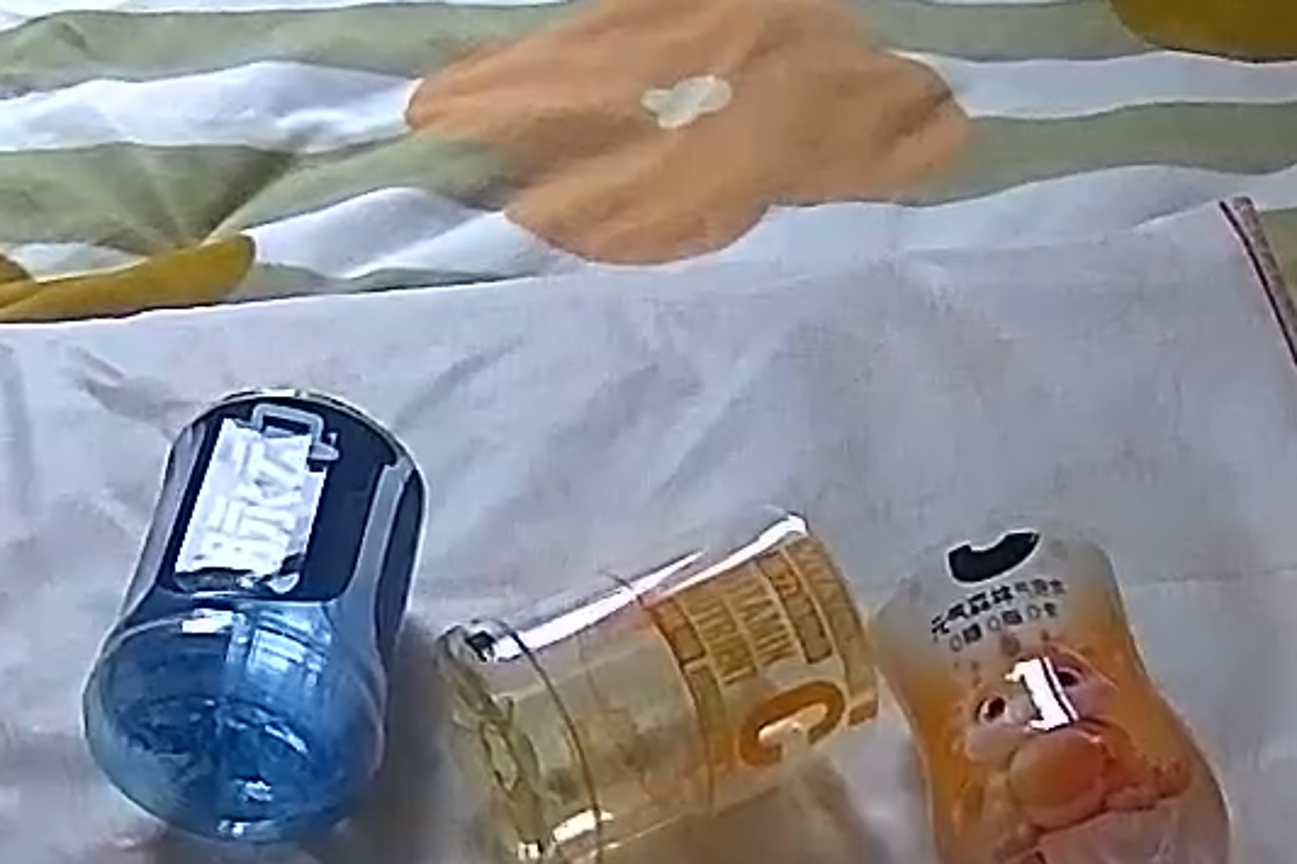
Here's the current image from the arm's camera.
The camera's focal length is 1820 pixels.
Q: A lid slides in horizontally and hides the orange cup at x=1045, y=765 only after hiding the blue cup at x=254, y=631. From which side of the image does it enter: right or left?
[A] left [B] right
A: A
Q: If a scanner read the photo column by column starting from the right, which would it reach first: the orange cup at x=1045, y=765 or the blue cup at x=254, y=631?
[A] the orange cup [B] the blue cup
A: A
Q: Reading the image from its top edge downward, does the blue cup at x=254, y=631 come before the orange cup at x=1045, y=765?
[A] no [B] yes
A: B
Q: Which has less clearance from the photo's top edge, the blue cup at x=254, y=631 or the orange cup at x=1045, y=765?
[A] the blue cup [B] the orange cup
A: A
